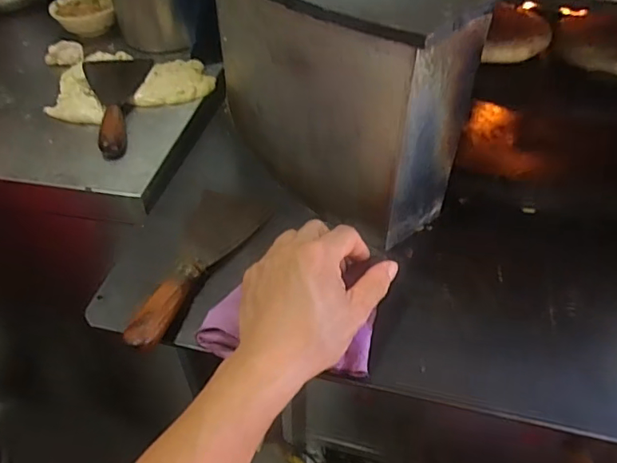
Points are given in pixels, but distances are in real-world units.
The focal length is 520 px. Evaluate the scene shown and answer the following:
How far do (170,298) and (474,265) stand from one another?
10.22 inches

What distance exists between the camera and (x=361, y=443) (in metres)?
0.979

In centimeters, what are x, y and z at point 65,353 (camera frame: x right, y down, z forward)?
(-53.1, 26.6, 110.0)

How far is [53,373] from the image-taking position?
1.092 meters

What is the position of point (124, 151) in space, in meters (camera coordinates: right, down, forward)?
(-0.195, -0.084, 0.549)

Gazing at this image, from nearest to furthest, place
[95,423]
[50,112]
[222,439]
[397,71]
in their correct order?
[222,439]
[397,71]
[50,112]
[95,423]

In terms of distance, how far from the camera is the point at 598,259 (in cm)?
45.2

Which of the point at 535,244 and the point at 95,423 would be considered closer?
the point at 535,244

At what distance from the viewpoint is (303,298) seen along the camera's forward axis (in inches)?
14.01

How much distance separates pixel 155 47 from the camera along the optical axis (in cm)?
70.9

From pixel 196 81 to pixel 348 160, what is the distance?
0.965ft

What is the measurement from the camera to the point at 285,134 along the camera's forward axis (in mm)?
478

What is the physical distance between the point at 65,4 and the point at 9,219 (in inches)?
15.62

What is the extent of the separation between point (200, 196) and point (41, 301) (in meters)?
0.659

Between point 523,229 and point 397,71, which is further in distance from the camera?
point 523,229

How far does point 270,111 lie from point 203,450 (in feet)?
1.000

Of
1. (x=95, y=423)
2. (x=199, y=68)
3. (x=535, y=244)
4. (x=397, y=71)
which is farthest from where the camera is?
(x=95, y=423)

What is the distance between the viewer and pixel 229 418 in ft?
1.048

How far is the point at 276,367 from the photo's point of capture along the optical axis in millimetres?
340

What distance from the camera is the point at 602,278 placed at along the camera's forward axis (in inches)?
17.34

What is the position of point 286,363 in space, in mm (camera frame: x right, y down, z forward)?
(-14, 88, 342)

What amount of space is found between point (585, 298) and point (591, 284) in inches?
0.63

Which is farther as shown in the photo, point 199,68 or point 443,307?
point 199,68
